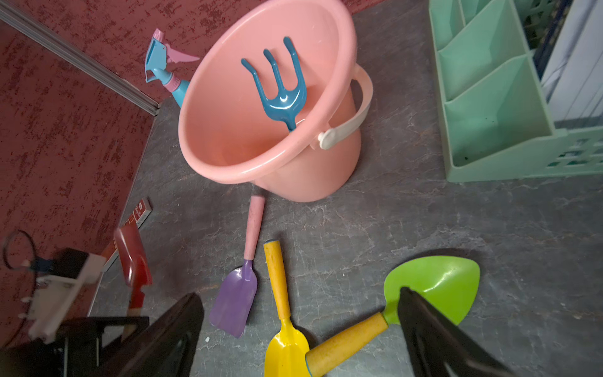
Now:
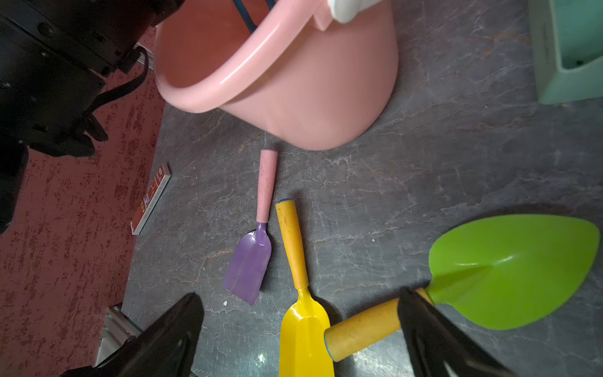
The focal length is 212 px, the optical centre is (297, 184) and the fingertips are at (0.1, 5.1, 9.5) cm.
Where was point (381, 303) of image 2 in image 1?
[350, 326]
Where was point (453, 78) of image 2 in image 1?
[396, 156]
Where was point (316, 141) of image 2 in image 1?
[301, 196]
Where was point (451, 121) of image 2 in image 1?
[396, 186]
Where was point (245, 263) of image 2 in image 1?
[231, 297]
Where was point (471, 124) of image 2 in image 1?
[409, 189]
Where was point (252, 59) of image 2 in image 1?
[270, 162]
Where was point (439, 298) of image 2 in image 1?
[391, 320]
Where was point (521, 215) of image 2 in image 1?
[440, 256]
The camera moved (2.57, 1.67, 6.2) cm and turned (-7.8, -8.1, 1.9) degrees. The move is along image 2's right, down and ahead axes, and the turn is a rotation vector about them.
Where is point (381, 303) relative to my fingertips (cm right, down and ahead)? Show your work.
In image 1: (350, 326)
Lens distortion: small, but non-square pixels can throw off triangulation
Depth by eye ≈ 21.4 cm
Right of the camera ≈ 8.5 cm
Down from the camera ≈ 11.2 cm
Offset = (right, down, depth) − fingertips = (8.5, 11.2, 21.4) − (0.1, 5.1, 9.5) = (8.4, 6.1, 11.9) cm
Between the fingers? no
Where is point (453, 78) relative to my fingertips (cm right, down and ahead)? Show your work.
In image 1: (396, 156)
Lens distortion: small, but non-square pixels can throw off triangulation
Depth by eye ≈ 21.6 cm
Right of the camera ≈ 15.9 cm
Down from the camera ≈ -10.1 cm
Offset = (right, down, depth) − fingertips = (15.9, -10.1, 21.6) − (0.1, 5.1, 9.5) = (15.8, -15.2, 12.1) cm
Between the fingers? no
